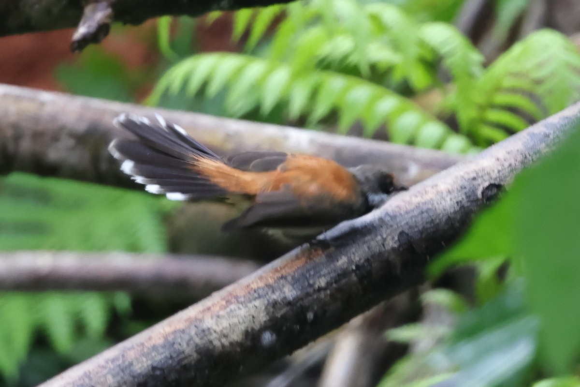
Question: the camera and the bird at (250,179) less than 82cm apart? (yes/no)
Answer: yes

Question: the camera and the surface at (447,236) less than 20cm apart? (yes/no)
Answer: no

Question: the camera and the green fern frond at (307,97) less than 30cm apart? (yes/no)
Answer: no

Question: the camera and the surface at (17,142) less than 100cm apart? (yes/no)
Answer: yes

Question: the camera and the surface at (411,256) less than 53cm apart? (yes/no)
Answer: yes

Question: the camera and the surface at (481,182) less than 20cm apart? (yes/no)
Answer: no

